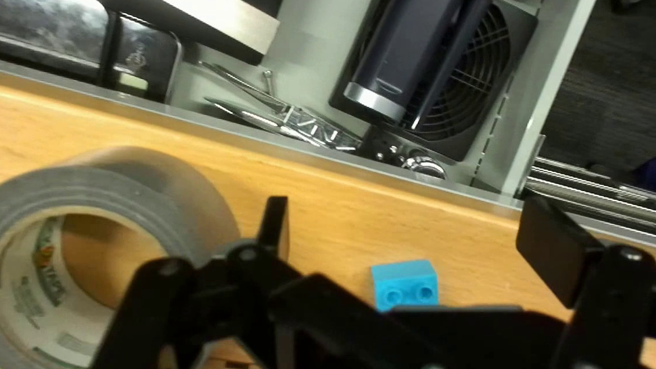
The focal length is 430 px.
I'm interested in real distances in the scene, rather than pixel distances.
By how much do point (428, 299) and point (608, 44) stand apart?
124.4cm

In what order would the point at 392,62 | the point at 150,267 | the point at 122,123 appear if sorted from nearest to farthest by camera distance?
1. the point at 150,267
2. the point at 122,123
3. the point at 392,62

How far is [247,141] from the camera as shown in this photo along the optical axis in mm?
238

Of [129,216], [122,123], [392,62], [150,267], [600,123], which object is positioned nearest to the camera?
[150,267]

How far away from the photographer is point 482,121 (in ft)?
1.254

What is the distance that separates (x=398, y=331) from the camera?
0.248 ft

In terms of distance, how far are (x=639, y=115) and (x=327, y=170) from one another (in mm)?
1318

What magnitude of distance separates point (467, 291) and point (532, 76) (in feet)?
0.679

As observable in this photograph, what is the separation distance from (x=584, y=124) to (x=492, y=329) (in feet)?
4.327

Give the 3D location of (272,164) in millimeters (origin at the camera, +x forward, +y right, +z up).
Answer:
(220, -29, 10)

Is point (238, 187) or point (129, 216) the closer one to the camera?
point (129, 216)

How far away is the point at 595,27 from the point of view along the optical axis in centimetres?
114.5

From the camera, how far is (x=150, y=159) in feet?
0.664

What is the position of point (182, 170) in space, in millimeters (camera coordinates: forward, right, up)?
(210, -71, 7)

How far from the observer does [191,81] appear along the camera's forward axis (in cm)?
36.6

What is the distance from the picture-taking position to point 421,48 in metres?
0.320

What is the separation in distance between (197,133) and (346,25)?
0.621 ft

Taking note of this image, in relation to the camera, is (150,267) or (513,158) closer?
(150,267)

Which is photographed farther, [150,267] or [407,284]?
[407,284]

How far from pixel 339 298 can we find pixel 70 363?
0.597 ft

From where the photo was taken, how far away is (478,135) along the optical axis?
39.3 centimetres

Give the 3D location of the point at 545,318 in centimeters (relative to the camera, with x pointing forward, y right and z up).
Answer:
(9.2, 4.8, -2.9)

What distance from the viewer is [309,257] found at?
0.760 feet
